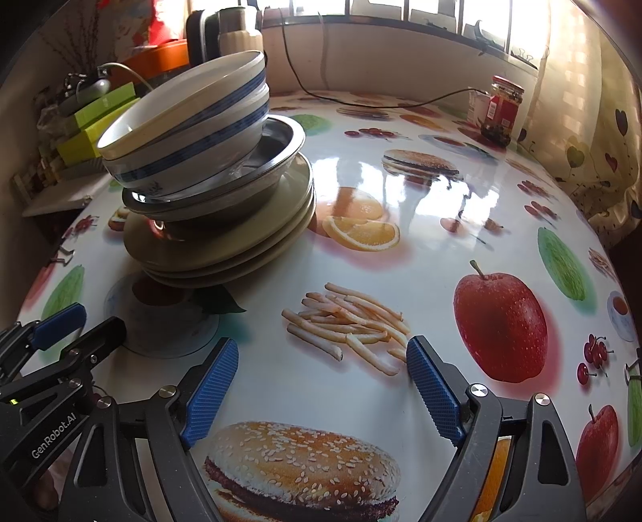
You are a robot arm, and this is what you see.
1. Estimate how far from the lens the spot at pixel 190,174 is.
A: 19 cm
B: 5 cm
C: 10 cm
D: 38 cm
C
2. Less than 6 cm between the lens and the spot at pixel 251,303?
A: Yes
B: No
B
3. Is the spot at pixel 205,96 further back in the scene than the spot at pixel 181,247?
A: No
B: Yes
A
4. How far away does the spot at pixel 159,272 sit from the point where this was shot?
A: 18 cm
B: 12 cm
C: 8 cm
D: 28 cm
B
5. Let me know the depth of the spot at pixel 153,304.
A: 22 cm
B: 14 cm
B
6. Is the spot at pixel 131,385 at less than 23 cm from the camera?
A: No
B: Yes
B
7. In three-dimensional space, how far apart are the spot at pixel 159,272 and the spot at pixel 205,96?
A: 45 cm
B: 10 cm
C: 16 cm
D: 27 cm
B
